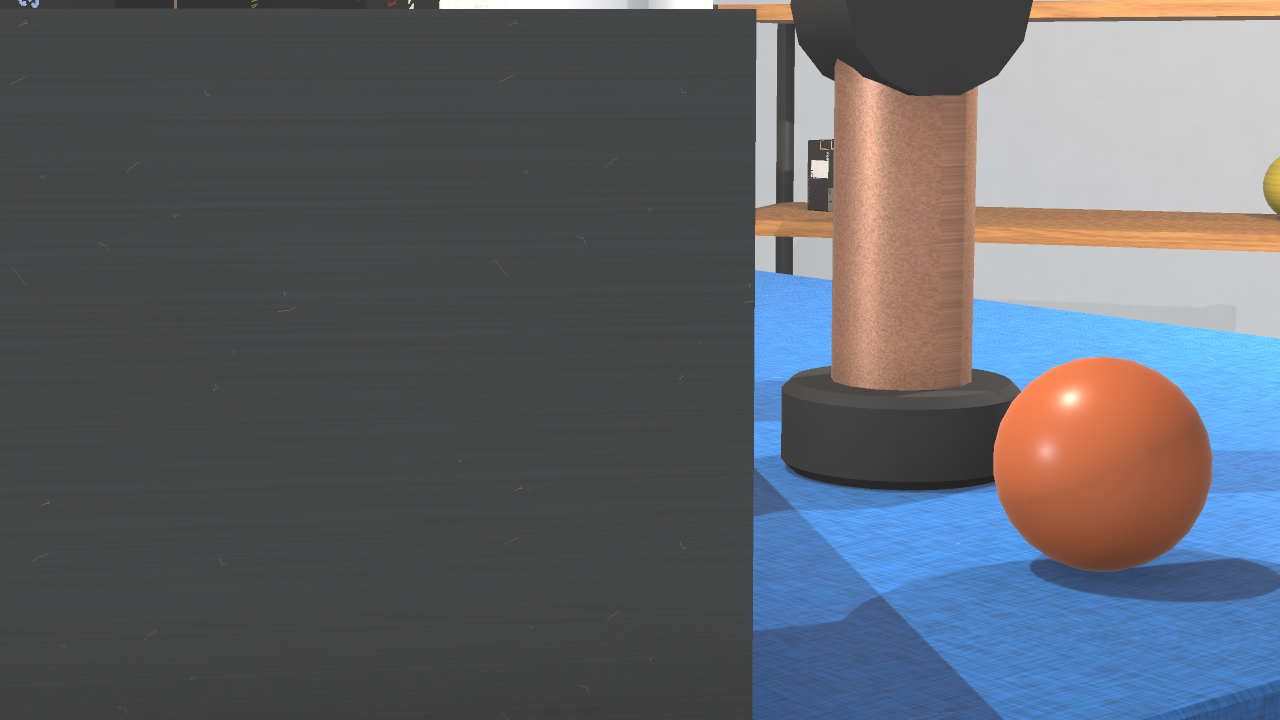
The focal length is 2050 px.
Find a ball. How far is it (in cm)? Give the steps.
Pixel: (1102, 464)
Edges: (993, 464), (1211, 464)
Apparent size = 1211 - 993 = 218 px
Actual size ≈ 6.5 cm
Depth = focal length * actual size / apparent size = 2050 * 6.5 / 218 = 61.1 cm
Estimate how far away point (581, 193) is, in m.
0.46
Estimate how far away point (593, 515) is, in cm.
46.7
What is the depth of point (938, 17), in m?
0.74
